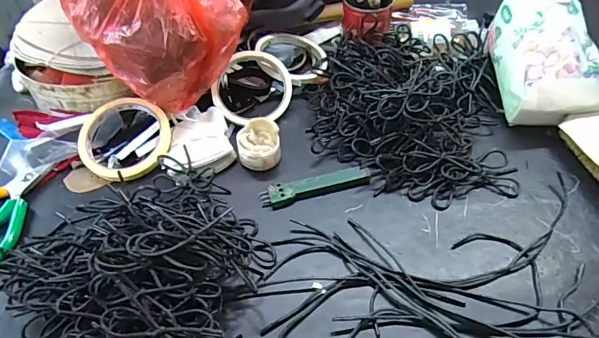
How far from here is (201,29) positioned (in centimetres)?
42.5

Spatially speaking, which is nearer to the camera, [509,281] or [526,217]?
[509,281]

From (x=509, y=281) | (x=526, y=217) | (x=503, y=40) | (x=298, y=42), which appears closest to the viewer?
(x=509, y=281)

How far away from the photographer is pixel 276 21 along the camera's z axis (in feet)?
1.80

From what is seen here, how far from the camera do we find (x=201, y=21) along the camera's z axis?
16.68 inches

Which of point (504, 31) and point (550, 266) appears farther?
point (504, 31)

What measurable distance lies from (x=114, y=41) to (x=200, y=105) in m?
0.11

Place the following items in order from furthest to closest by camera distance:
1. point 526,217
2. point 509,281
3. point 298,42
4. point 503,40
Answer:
point 298,42 > point 503,40 > point 526,217 > point 509,281

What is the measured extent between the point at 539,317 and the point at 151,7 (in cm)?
42.9

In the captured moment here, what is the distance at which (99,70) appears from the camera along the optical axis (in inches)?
18.63

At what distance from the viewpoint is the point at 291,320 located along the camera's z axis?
327mm

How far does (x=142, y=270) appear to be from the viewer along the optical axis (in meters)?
0.31

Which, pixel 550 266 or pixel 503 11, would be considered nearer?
pixel 550 266

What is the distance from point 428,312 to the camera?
1.069 feet

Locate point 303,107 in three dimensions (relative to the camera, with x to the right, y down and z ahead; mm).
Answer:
(5, -72, 499)

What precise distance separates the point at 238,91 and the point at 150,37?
0.13 metres

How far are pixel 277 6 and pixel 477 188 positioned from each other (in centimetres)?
32.3

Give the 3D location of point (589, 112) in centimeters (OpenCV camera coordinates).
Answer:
(30.6, -6.0, 44.6)

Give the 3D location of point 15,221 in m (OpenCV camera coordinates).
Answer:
(-0.265, 0.049, 0.395)

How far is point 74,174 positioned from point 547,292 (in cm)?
45.2

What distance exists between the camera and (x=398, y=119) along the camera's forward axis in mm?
435

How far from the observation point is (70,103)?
0.47m

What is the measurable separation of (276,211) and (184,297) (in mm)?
129
